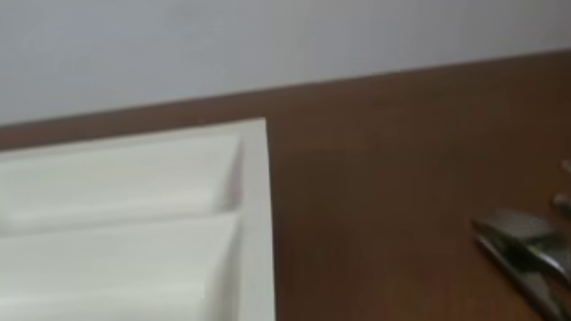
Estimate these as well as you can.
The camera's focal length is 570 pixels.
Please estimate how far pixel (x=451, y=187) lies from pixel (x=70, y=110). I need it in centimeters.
They're about 42.3 cm apart.

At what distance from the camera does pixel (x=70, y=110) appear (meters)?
Its depth is about 0.627 m.

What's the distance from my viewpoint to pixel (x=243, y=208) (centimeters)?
That's 34.5 cm.

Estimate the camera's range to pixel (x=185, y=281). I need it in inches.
Around 13.9 in.

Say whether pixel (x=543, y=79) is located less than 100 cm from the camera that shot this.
Yes.

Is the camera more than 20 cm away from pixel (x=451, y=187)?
Yes.

